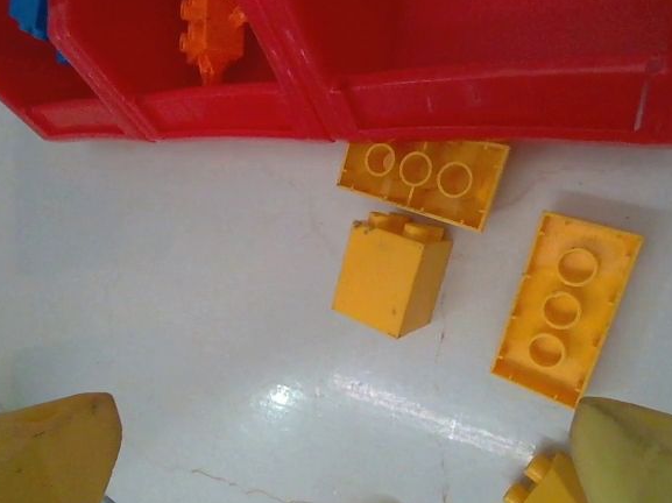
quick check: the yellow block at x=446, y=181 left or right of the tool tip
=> right
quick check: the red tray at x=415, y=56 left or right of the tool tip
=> right
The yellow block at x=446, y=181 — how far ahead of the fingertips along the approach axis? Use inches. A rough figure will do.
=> around 4 inches
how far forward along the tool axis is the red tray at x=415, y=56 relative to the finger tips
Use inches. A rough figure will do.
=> around 5 inches
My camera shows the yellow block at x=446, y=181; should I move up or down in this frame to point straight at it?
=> up
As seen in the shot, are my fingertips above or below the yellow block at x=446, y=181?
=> below
